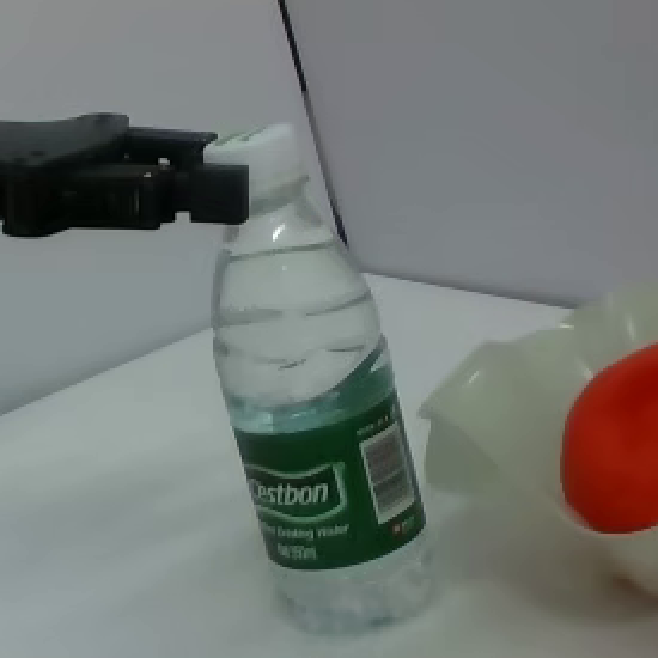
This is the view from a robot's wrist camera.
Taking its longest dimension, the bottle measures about 17.9 centimeters.
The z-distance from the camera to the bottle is 48.8 centimeters.
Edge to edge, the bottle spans 5.7 centimeters.
